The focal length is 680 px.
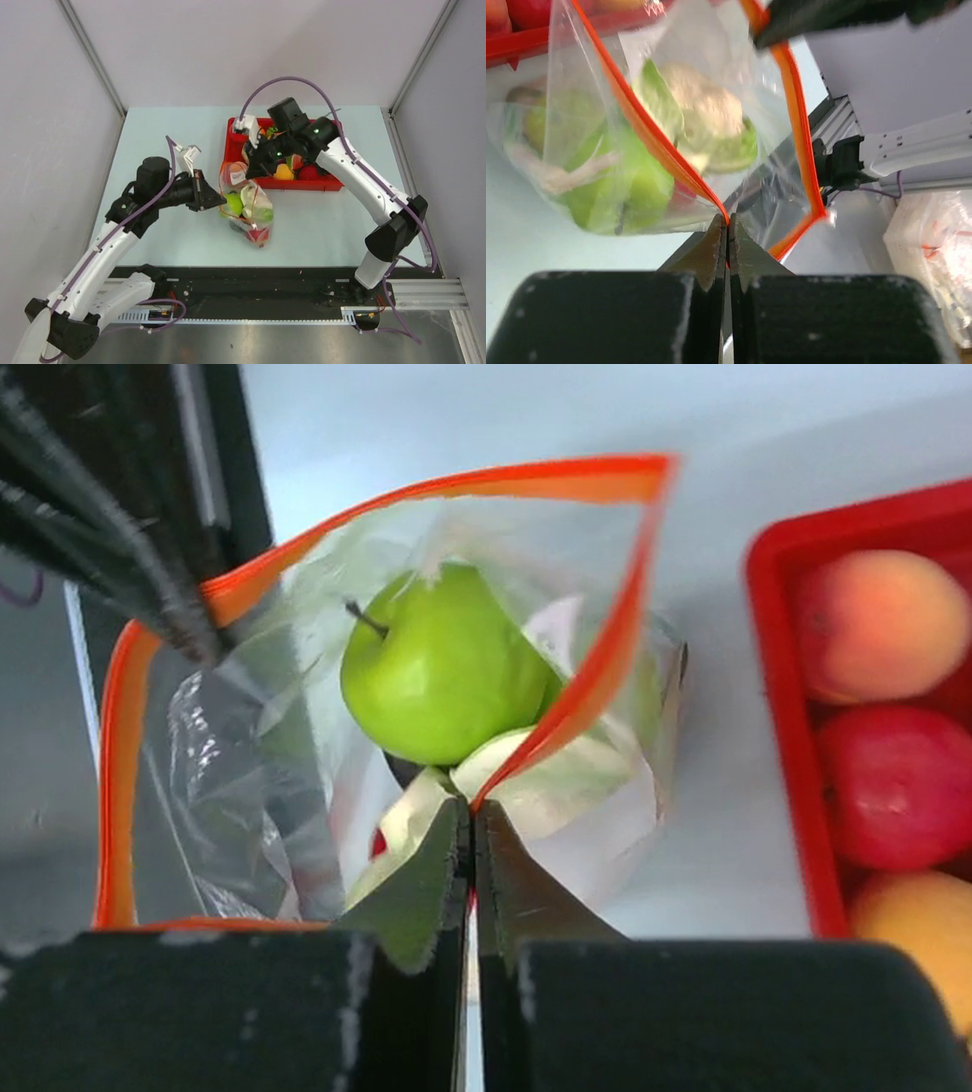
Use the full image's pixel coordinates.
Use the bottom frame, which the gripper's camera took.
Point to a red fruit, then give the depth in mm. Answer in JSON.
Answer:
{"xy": [898, 784], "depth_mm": 299}

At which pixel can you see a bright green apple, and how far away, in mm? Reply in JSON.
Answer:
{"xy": [440, 661], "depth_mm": 235}

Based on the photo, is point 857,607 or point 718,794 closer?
point 857,607

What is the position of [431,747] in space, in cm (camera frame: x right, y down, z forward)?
(-2.0, 0.7, 25.0)

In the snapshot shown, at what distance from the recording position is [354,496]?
44.6 centimetres

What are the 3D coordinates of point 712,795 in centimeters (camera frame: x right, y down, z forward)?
(12.9, 3.9, 38.9)

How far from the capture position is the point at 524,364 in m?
0.421

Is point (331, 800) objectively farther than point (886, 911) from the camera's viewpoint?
Yes

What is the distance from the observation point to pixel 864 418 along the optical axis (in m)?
0.375

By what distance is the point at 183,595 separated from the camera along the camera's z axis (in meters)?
0.166

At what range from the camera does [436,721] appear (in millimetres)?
242

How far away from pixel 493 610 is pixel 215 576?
3.82 inches

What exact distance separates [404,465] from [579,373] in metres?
0.122

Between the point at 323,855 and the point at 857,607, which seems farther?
the point at 323,855

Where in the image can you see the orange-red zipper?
(440, 487)

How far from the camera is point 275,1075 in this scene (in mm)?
30

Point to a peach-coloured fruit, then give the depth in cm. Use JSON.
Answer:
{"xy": [880, 624], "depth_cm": 30.0}

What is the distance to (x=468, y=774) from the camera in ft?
0.792

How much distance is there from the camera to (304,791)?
429 mm

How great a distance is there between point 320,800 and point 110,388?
1.042ft

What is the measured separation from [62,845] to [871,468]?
22.94 inches

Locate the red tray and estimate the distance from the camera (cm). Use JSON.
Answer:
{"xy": [779, 712], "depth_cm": 31.1}
